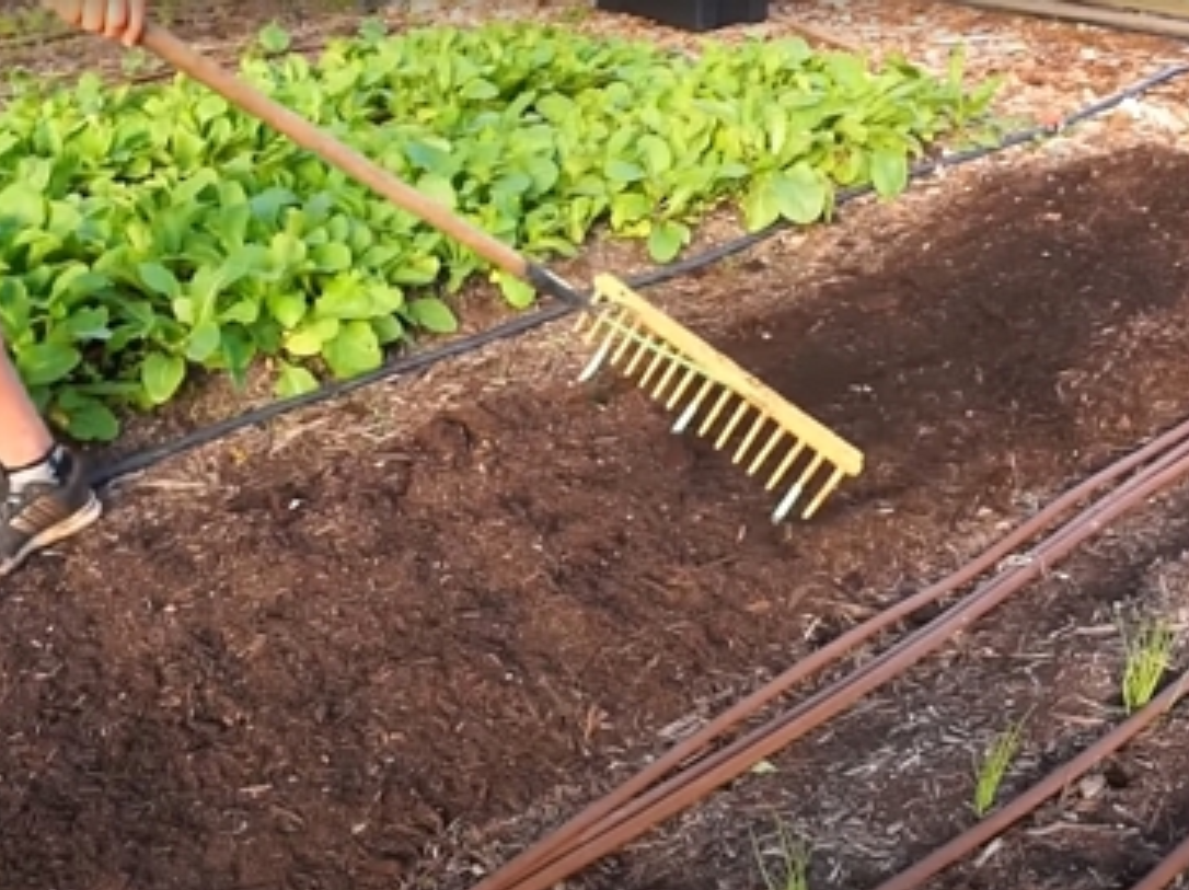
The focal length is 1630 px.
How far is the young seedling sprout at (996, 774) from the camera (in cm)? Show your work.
Opposite edges: (1018, 722), (977, 815)
Actual size ≈ 14.8 cm
Size in pixels = √((1018 − 977)² + (815 − 722)²) = 102 px
Distance = focal length × actual size ÷ size in pixels = 1630 × 14.8 ÷ 102 = 236.5 cm
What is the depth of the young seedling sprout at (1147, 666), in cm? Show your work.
Opposite edges: (1147, 621), (1133, 712)
Actual size ≈ 14.6 cm
Size in pixels = √((1147 − 1133)² + (712 − 621)²) = 92 px
Distance = focal length × actual size ÷ size in pixels = 1630 × 14.6 ÷ 92 = 258.7 cm
